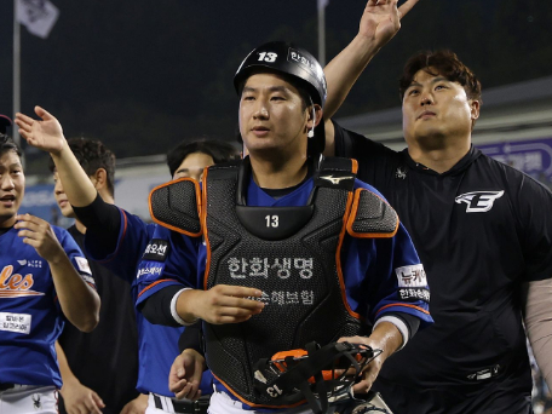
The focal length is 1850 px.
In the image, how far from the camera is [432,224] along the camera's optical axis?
7.74 meters

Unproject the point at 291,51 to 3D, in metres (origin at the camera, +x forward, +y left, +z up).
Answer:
(5.99, -0.05, 0.50)

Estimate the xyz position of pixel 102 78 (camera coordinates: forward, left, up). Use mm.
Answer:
(59936, 5604, 4158)

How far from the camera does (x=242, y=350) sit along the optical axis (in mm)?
5861

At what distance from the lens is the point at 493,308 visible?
756 cm

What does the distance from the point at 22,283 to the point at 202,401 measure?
1.01 metres

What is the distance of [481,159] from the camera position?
816 centimetres

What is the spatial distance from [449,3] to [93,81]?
1462 centimetres

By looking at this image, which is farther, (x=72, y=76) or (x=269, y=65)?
(x=72, y=76)

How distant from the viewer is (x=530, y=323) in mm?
7818

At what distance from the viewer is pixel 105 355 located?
1030cm

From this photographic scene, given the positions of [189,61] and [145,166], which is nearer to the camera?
[145,166]

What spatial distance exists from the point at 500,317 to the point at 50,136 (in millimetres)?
1989

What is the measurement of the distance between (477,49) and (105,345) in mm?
32102

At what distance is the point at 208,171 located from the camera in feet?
20.2

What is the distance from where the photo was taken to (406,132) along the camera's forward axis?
8114 mm

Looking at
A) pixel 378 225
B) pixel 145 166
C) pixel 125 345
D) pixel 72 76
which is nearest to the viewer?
pixel 378 225

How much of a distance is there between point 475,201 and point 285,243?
2.16 meters

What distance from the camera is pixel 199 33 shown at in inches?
2455

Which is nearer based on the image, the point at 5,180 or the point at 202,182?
the point at 202,182

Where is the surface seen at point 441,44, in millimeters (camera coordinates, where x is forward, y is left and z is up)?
(43179, -3842, 3785)

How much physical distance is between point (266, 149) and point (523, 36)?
35.0m

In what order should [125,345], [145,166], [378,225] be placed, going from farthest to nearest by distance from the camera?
1. [145,166]
2. [125,345]
3. [378,225]
